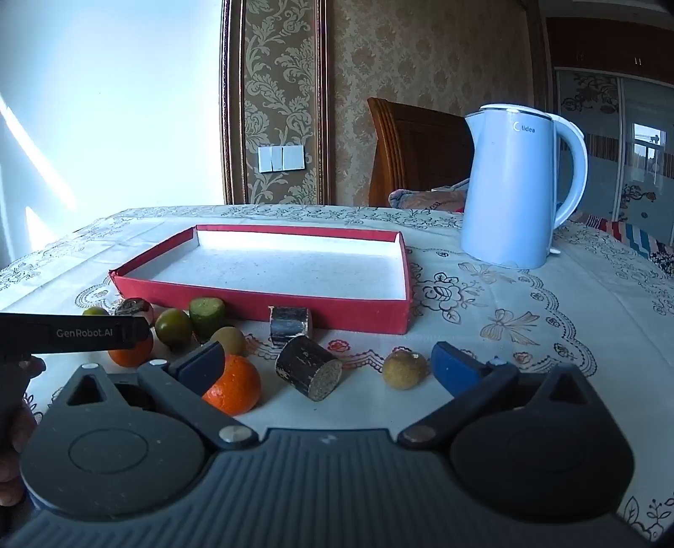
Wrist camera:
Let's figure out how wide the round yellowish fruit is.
29 millimetres
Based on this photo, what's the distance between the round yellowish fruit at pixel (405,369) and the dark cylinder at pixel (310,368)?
63 millimetres
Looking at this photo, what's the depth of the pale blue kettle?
373 millimetres
